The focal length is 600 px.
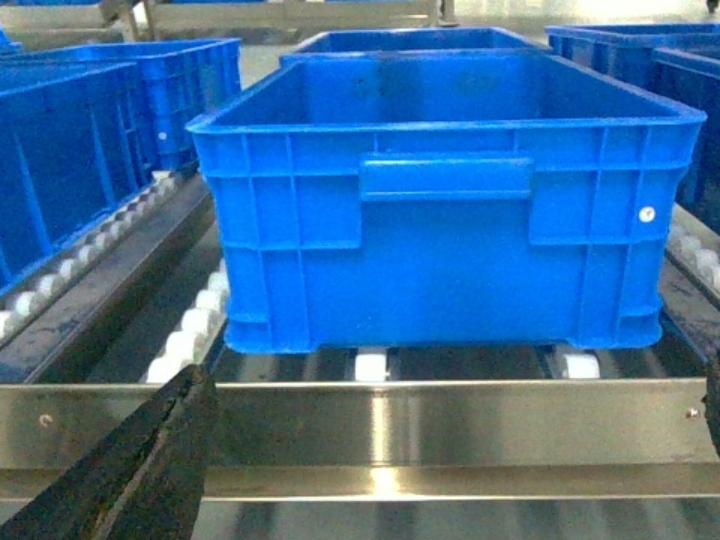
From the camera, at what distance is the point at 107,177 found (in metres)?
0.740

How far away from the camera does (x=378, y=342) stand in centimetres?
42.5

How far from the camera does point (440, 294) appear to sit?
1.327 feet

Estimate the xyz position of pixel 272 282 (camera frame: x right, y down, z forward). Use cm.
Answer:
(-5.9, 0.9, 41.2)

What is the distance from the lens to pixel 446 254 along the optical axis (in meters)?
0.390

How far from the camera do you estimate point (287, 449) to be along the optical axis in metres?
0.379

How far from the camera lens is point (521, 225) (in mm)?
378

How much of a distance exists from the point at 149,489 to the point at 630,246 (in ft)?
1.178

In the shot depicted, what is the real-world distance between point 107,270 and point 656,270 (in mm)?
453

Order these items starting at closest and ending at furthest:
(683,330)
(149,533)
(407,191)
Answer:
(149,533) < (407,191) < (683,330)

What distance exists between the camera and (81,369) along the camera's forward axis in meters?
0.464

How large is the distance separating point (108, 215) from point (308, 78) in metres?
0.294

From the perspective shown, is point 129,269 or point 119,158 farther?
point 119,158

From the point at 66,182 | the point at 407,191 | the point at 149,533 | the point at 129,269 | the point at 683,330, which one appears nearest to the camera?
the point at 149,533

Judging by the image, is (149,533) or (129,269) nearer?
(149,533)

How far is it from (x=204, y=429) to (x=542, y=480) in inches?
12.93

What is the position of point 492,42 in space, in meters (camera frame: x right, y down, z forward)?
(0.215, -0.368, 0.955)

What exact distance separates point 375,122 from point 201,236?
0.260m

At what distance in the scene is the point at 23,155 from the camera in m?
0.577

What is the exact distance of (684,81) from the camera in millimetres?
661

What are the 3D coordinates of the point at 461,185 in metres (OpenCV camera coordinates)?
(0.060, -0.050, 0.353)

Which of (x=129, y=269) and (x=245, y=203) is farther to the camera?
(x=129, y=269)
